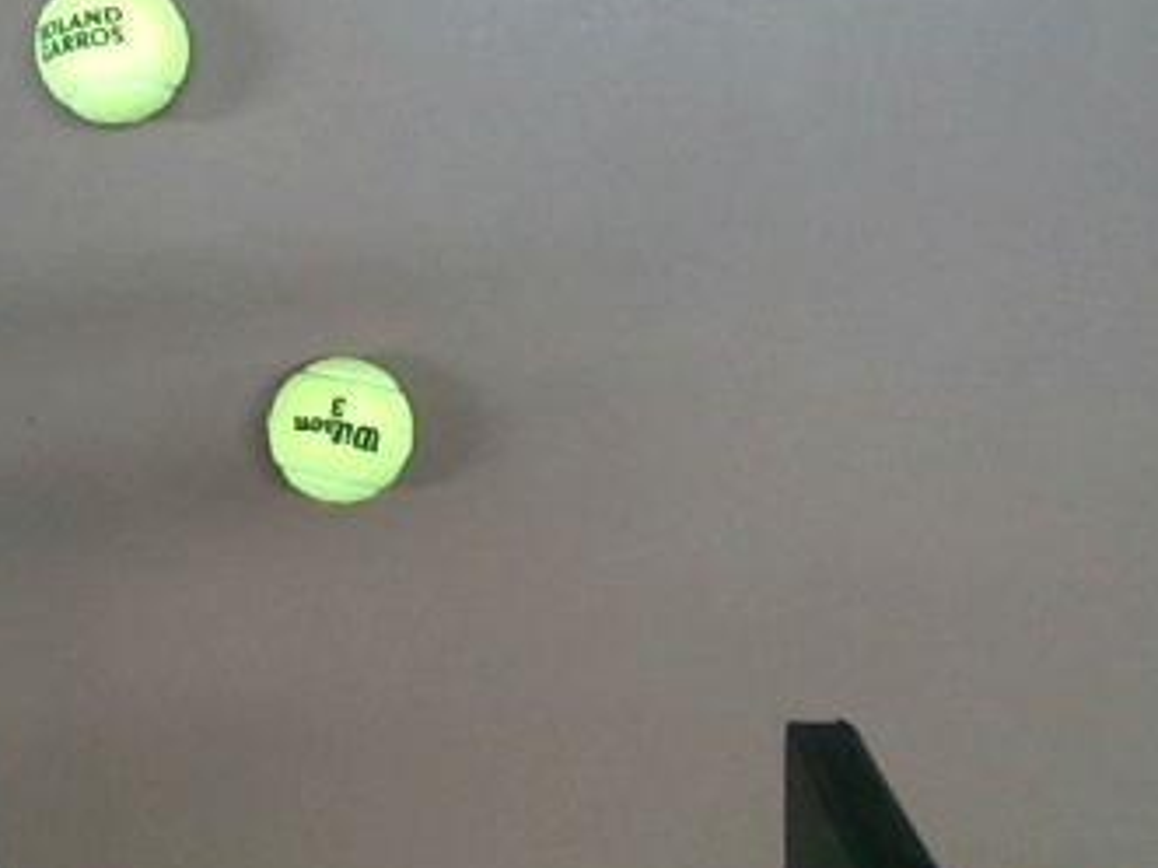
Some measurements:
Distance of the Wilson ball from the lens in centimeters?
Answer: 61.9 centimetres
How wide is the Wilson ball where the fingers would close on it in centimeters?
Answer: 6.9 centimetres
